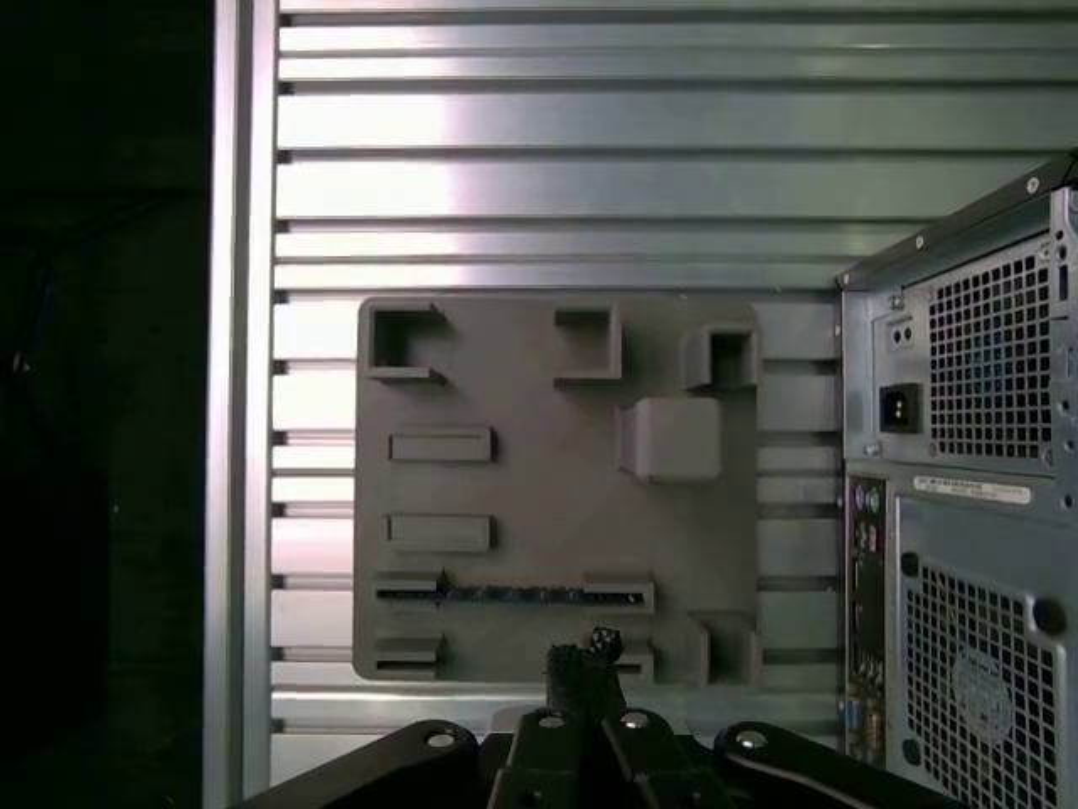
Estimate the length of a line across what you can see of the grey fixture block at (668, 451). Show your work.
Physical size ≈ 2.8 cm
Endpoints: (668, 398), (668, 482)
Size in the image = 482 - 398 = 84 px
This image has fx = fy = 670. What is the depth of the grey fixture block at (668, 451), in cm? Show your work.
Depth = focal length · physical size / size in the image = 670 · 2.8 / 84 = 22.3 cm
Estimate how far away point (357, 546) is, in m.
0.36
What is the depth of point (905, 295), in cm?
32.2
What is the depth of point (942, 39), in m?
0.37
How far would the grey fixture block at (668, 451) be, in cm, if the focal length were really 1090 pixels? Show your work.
Depth = focal length · physical size / size in the image = 1090 · 2.8 / 84 = 36.3 cm
